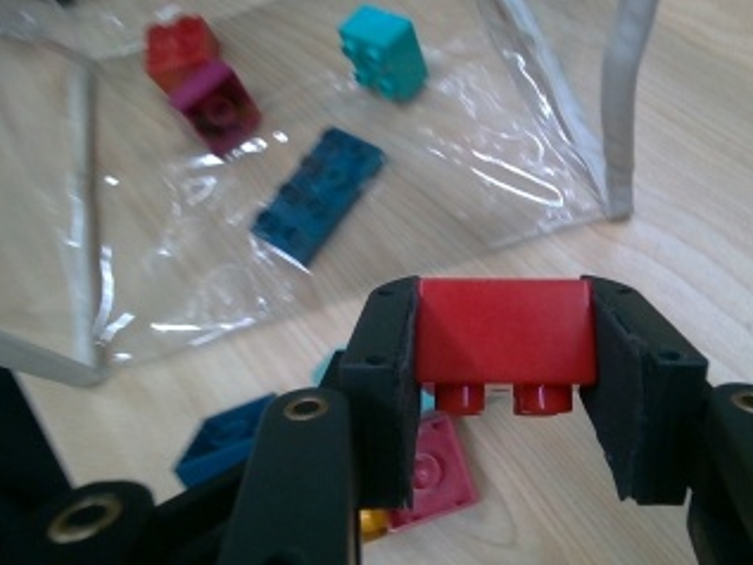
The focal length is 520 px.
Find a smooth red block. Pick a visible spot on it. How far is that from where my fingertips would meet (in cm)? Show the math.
Where the fingertips would meet: at (498, 310), depth ≈ 11.2 cm
Smooth red block: at (212, 98), depth ≈ 23.7 cm
Forward = object depth − fingertip depth = 23.7 − 11.2 = 12.5 cm
Right of the fingertips ≈ -12.2 cm
Down from the fingertips ≈ -9.0 cm
Total distance = √(forward² + right² + down²) = √(12.5² + (-12.2)² + (-9.0)²) = 19.6 cm
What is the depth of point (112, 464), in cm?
21.0
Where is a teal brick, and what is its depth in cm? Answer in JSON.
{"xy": [383, 53], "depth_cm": 22.8}
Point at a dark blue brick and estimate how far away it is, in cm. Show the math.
Location: (302, 214)
Edges: (277, 248), (357, 141)
Size in the image = √((357 − 277)² + (248 − 141)²) = 134 px
True size ≈ 6.0 cm
Distance from the camera = focal length × true size ÷ size in the image = 520 × 6.0 ÷ 134 = 23.3 cm
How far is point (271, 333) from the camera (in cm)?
22.1
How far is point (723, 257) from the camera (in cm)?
20.4
